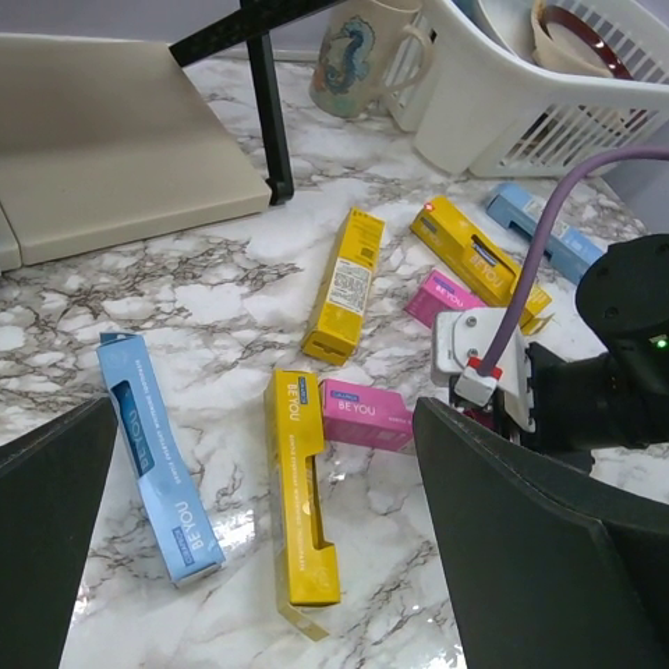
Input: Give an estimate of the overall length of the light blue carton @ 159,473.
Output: 17.1 centimeters
